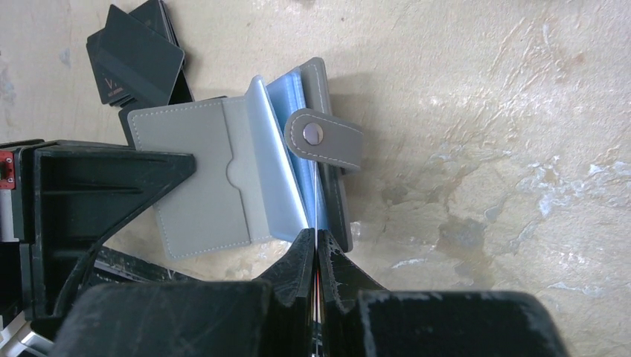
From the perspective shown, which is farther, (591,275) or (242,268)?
(242,268)

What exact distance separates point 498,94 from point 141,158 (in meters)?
0.209

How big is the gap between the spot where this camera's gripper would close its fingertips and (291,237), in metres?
0.042

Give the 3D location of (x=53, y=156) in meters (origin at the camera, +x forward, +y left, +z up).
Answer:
(0.175, 0.147, 0.015)

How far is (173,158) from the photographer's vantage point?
0.679ft

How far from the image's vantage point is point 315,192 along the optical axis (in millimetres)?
165

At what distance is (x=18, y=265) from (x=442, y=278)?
0.811 feet

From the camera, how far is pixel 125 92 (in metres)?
0.261

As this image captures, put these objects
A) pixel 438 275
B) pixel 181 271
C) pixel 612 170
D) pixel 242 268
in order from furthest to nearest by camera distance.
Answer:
1. pixel 181 271
2. pixel 242 268
3. pixel 438 275
4. pixel 612 170

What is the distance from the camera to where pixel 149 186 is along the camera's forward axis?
20.5 cm

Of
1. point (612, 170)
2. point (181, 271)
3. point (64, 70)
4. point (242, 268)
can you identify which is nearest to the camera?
point (612, 170)

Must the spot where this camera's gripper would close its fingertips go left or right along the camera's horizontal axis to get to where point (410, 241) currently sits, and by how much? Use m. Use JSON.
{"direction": "right", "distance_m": 0.057}

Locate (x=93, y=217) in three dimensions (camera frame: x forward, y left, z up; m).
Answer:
(0.194, 0.139, -0.021)

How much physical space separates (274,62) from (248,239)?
12.4cm

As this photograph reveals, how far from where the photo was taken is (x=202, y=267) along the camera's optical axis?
27.3cm

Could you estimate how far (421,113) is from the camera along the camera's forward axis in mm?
185

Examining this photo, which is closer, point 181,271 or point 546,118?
point 546,118

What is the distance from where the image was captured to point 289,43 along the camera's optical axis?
0.210m

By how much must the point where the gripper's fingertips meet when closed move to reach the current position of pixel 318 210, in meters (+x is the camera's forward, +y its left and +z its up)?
(0.018, -0.001, 0.012)

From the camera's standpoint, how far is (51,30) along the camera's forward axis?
0.304m

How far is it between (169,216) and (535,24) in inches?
9.46

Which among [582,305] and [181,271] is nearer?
[582,305]

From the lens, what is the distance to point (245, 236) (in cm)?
22.9

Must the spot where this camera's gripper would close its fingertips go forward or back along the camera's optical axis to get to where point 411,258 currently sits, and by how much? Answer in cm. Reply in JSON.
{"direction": "forward", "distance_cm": 5.2}

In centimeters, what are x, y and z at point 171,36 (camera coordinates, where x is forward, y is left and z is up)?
(24.0, 11.2, 11.0)

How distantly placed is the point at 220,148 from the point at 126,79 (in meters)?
0.114

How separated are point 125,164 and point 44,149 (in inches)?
1.53
